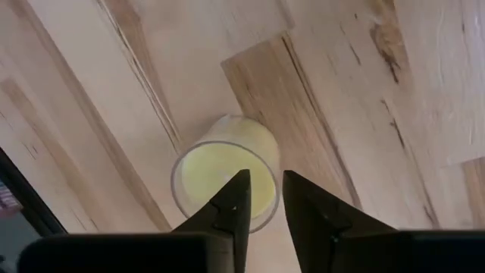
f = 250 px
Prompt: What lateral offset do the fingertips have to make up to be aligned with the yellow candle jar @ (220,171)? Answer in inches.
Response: 0.9 in left, roughly.

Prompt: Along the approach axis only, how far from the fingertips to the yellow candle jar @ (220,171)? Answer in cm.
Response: About 1.1 cm, forward only.

